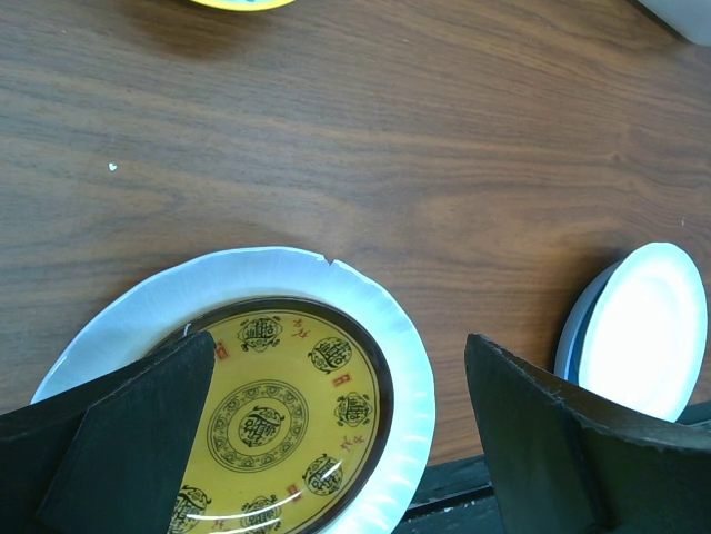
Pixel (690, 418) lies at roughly 19.5 inches from the camera.
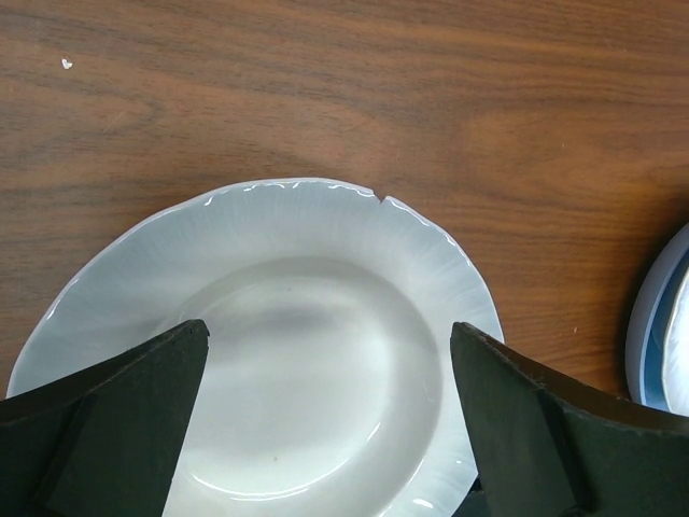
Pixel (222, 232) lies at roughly 5.9 inches from the camera.
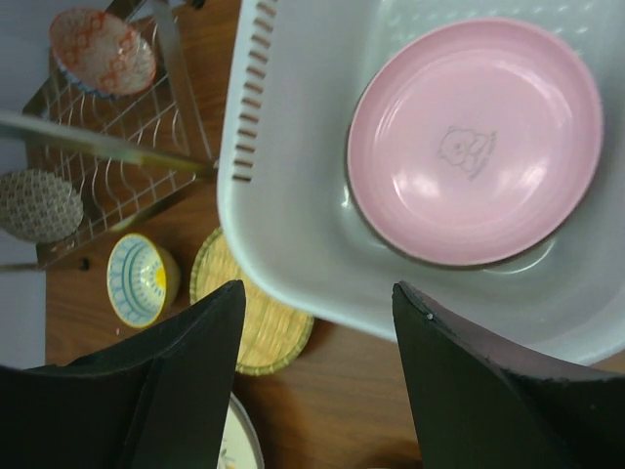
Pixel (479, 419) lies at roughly 2.7 inches from the camera.
